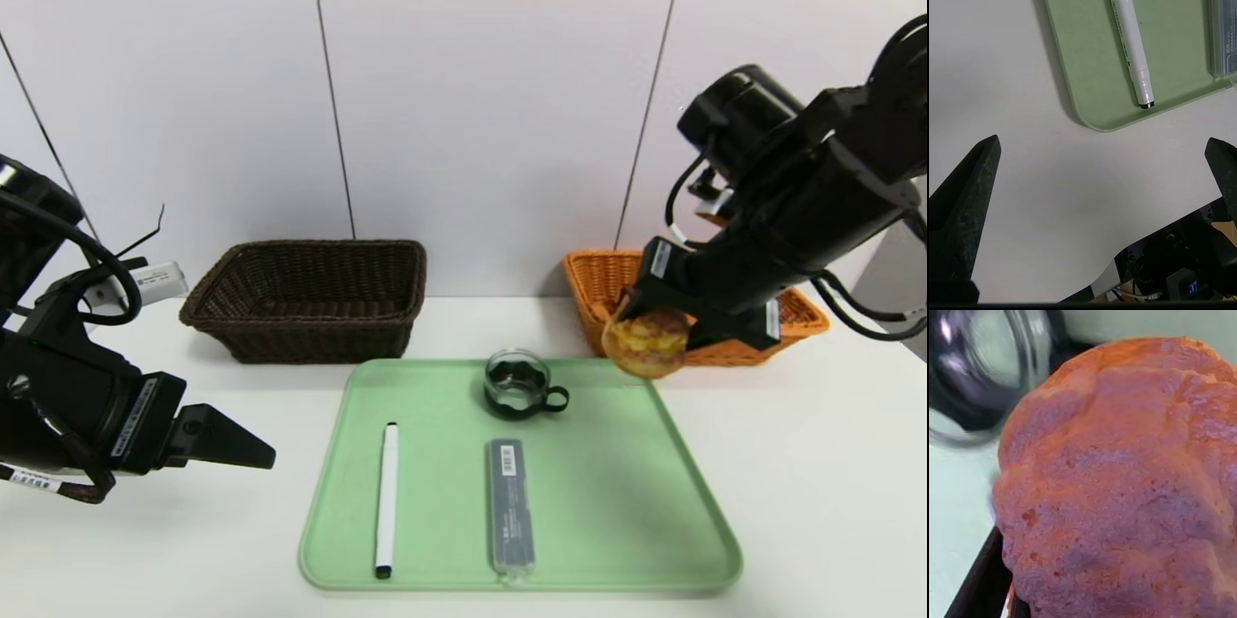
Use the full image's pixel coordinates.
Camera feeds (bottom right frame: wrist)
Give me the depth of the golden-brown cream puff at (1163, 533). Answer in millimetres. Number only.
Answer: 92
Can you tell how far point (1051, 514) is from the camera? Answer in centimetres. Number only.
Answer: 9.7
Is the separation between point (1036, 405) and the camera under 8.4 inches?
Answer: Yes.
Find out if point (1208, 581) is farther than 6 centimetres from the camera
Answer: Yes.
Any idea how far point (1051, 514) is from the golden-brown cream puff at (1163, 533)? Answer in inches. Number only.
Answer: 0.8
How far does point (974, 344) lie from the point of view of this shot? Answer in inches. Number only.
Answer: 11.2
